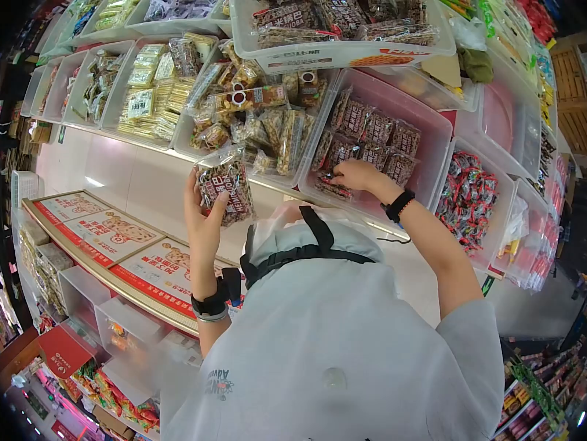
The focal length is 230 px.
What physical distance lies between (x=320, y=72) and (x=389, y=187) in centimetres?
30.9

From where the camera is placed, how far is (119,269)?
32.00 inches

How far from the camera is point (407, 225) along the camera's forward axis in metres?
0.342

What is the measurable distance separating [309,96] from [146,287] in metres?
0.962

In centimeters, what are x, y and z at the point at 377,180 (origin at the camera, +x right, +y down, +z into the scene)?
(14.9, -7.1, 38.0)

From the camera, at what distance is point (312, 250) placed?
14.23 inches

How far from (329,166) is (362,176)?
0.526 feet

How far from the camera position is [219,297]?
13.59 inches

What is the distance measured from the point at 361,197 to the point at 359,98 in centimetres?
26.9

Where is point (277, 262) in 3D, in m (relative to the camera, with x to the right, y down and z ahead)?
(-0.026, 0.067, 0.355)

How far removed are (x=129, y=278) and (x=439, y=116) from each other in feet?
4.089

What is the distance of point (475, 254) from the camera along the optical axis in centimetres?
52.7

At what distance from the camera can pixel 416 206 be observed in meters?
0.327

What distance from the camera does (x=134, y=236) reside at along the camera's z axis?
3.697 ft

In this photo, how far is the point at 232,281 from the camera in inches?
14.75

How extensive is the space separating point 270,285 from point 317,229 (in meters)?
0.154

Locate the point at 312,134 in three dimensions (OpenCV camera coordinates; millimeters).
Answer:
(37, -172, 431)

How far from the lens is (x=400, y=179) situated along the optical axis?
533 millimetres
